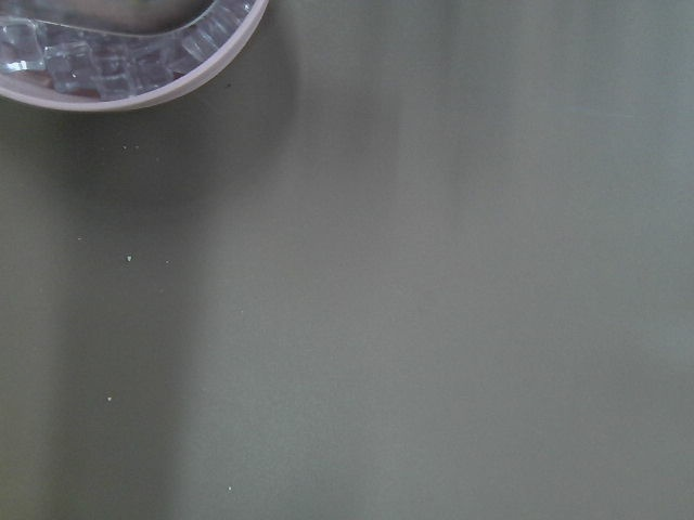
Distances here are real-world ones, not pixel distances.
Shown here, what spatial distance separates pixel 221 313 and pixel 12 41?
0.20 m

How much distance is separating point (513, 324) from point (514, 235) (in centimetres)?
6.4

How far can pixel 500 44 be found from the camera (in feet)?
1.12

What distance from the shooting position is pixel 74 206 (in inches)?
13.20

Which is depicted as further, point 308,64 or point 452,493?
point 452,493

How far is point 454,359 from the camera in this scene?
14.10 inches

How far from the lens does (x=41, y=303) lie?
1.114 feet

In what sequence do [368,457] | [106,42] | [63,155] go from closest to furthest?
[106,42]
[63,155]
[368,457]

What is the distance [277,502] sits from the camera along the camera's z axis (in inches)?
14.18

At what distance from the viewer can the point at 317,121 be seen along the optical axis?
33.9 cm

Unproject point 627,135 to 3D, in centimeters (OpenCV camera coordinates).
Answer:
(19.6, -8.6, 35.1)

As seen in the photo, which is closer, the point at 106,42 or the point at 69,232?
the point at 106,42

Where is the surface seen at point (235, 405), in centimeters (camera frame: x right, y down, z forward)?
(-7.9, 10.4, 35.3)

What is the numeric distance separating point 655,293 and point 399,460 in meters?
0.22

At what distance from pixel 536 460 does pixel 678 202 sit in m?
0.21

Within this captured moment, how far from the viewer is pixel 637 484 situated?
373 millimetres

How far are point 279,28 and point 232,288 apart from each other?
177 millimetres

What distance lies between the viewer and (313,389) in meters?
0.35

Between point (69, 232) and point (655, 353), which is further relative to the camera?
point (655, 353)

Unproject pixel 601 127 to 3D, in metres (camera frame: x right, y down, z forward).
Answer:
(0.177, -0.092, 0.350)

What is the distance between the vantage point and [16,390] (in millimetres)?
343

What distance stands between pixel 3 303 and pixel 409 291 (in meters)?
0.28

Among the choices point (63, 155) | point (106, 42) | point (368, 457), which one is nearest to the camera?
point (106, 42)
